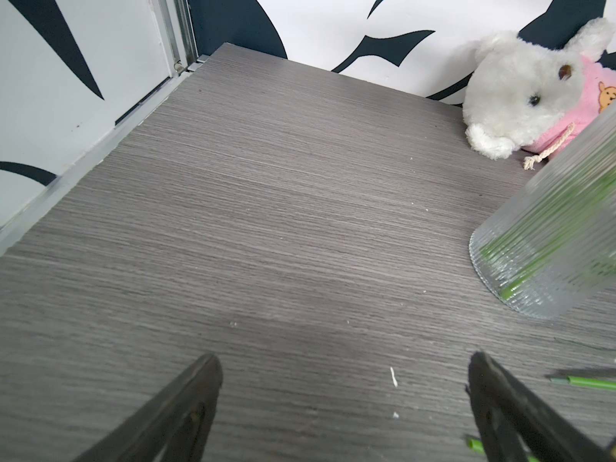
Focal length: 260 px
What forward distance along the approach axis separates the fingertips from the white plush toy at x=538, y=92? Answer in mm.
around 256mm

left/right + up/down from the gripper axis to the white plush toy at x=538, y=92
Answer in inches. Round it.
9in right, 3in up

